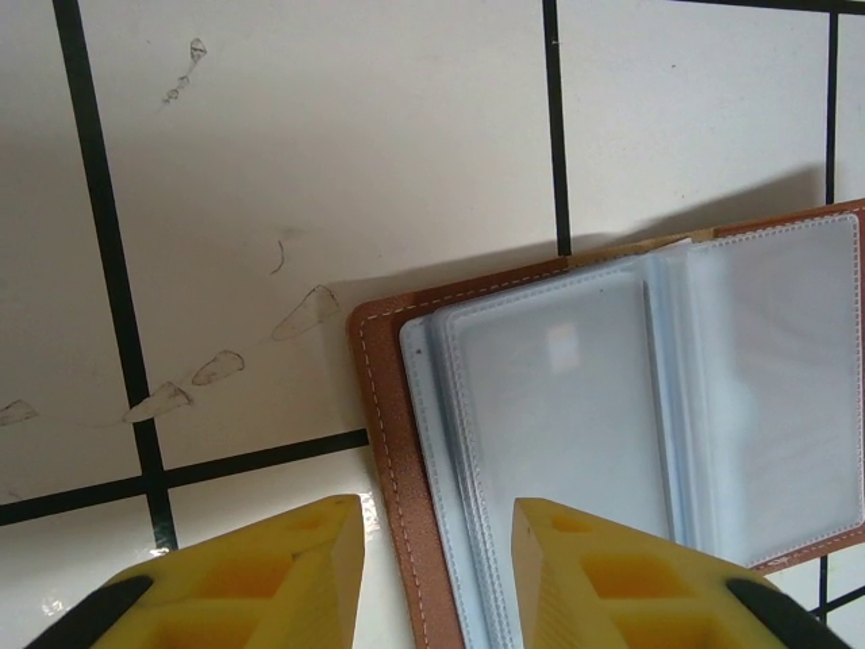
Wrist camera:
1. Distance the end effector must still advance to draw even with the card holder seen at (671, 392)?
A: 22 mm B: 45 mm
B
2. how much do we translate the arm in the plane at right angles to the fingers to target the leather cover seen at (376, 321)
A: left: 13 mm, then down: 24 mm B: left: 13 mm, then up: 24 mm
B
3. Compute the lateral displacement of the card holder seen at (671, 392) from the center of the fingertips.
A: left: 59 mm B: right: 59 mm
B
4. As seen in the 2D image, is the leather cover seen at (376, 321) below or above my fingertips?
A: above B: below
A
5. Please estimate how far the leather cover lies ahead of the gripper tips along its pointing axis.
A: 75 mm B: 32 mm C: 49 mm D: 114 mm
B
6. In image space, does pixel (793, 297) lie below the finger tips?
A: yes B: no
B
